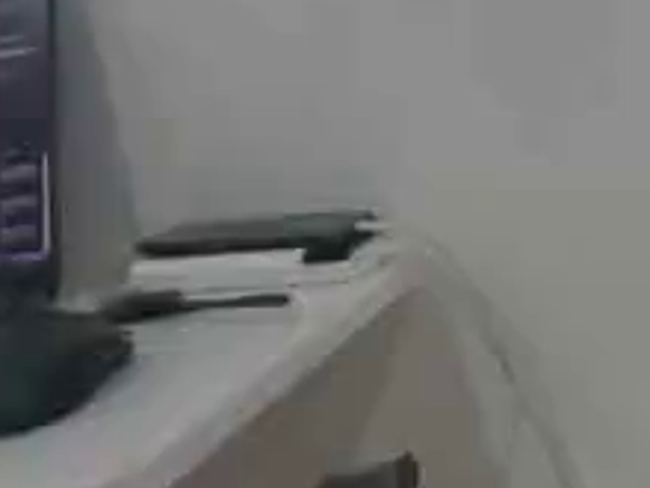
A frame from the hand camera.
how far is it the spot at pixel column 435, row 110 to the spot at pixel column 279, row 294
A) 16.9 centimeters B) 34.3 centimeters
A)
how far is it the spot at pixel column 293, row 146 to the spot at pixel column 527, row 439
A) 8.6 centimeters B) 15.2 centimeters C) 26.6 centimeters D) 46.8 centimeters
C)
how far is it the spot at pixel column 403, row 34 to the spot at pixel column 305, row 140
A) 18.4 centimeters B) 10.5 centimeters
B)
